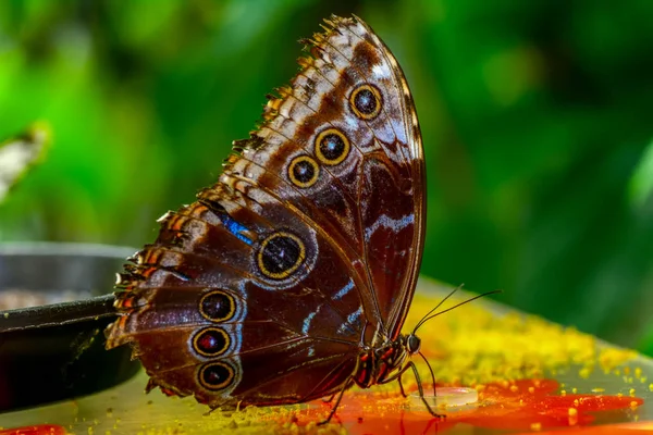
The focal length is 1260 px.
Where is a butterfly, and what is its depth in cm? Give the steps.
Location: (293, 245)
Opposite edges: (201, 401), (394, 59)
Size in the image = √((394 - 201)² + (401 - 59)²) = 393 px
True size ≈ 7.3 cm
Depth = focal length · true size / size in the image = 1260 · 7.3 / 393 = 23.4 cm
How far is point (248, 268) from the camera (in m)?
0.235
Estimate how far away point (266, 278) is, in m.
0.235
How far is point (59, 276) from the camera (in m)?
0.319
